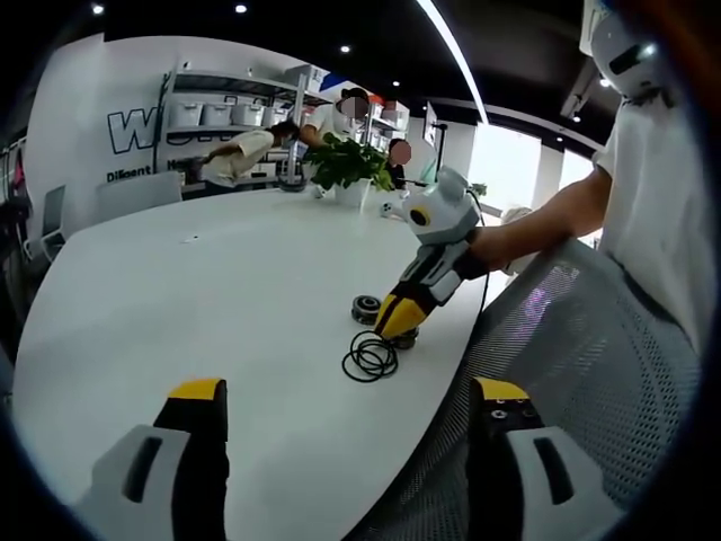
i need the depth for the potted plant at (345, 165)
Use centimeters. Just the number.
85.6
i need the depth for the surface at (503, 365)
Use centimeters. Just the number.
21.6
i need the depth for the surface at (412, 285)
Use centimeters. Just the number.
26.0
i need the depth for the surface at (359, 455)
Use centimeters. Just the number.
14.3
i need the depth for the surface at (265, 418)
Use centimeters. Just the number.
16.0
